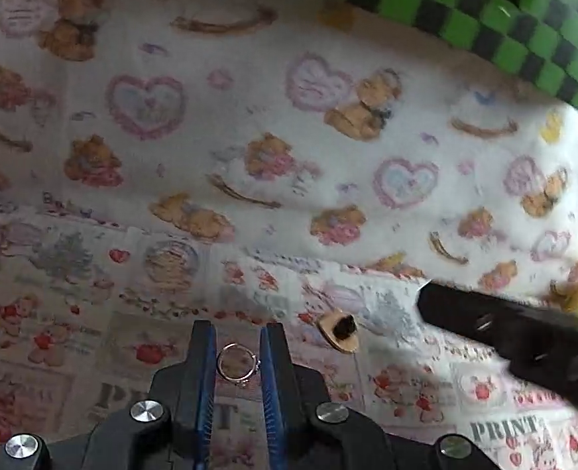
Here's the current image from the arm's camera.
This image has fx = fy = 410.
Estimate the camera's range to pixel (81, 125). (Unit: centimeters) I'd estimate 16.5cm.
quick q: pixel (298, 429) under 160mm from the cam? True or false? true
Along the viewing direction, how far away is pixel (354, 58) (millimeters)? I'd estimate 155mm.
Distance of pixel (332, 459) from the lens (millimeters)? It's roughly 71mm from the lens.
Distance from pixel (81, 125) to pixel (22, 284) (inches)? Close to 3.1in.
